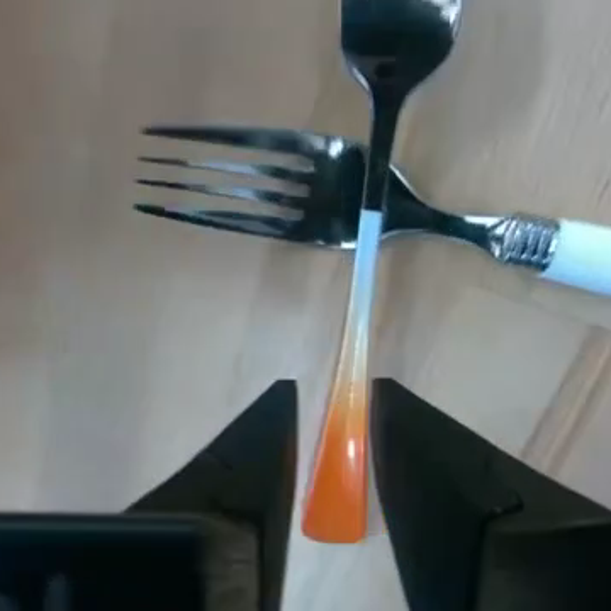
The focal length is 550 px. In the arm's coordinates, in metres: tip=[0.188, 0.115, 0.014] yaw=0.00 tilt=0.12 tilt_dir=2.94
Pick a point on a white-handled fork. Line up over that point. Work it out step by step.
White-handled fork: at (559, 255)
Where the gripper would land: (341, 404)
Gap right in the image ≈ 0.045 m
Gap up in the image ≈ 0.026 m
Image right, in the arm's axes = (cos(yaw), sin(yaw)) = (cos(0.00), sin(0.00)) = (1.000, 0.000)
Image up, in the arm's axes = (-sin(yaw), cos(yaw)) = (0.000, 1.000)
Move = gap right * image right + gap up * image up = 0.045 * (1.000, 0.000) + 0.026 * (0.000, 1.000) = (0.045, 0.026) m
New position = tip + move = (0.188, 0.115) + (0.045, 0.026) = (0.233, 0.141) m
Distance to move = sqrt(0.045^2 + 0.026^2) = 0.052 m
Lined up before the move (within 0.02 m)? 0.052 >= 0.02, so no
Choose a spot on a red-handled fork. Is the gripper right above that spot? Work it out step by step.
Red-handled fork: at (353, 323)
Where the gripper would land: (341, 404)
Gap right in the image ≈ 0.002 m
Gap up in the image ≈ 0.015 m
Image right, in the arm's axes = (cos(yaw), sin(yaw)) = (cos(0.00), sin(0.00)) = (1.000, 0.000)
Image up, in the arm's axes = (-sin(yaw), cos(yaw)) = (0.000, 1.000)
Move = gap right * image right + gap up * image up = 0.002 * (1.000, 0.000) + 0.015 * (0.000, 1.000) = (0.002, 0.015) m
New position = tip + move = (0.188, 0.115) + (0.002, 0.015) = (0.190, 0.130) m
Distance to move = sqrt(0.002^2 + 0.015^2) = 0.015 m
Lined up (within 0.02 m)? 0.015 < 0.02, so yes
